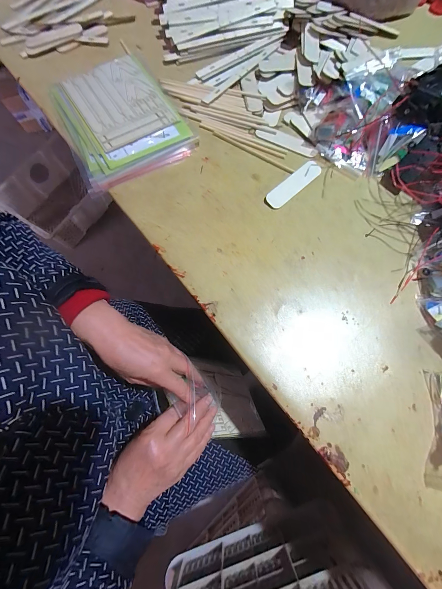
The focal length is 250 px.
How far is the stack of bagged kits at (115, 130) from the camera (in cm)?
41.5
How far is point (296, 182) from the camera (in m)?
0.38
